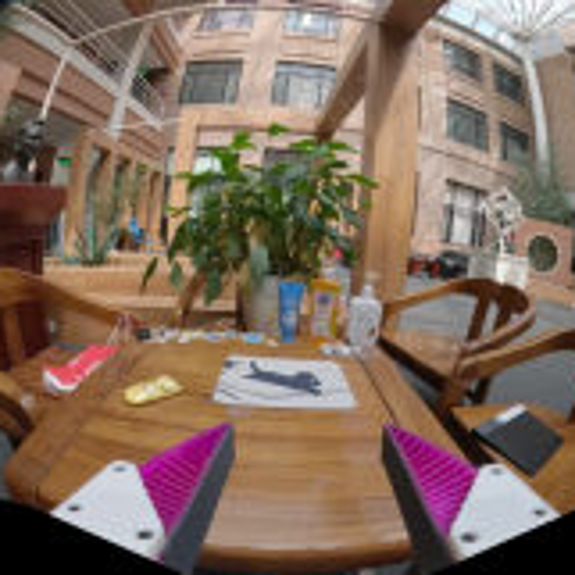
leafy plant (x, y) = (255, 219)
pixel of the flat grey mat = (283, 380)
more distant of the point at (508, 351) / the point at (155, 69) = the point at (155, 69)
